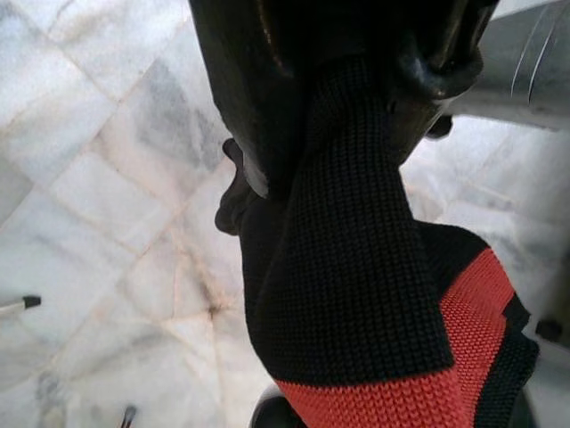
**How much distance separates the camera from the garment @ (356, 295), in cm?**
5.5 cm

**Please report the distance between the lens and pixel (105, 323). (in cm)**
85.5 cm

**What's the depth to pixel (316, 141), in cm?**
6.0 cm

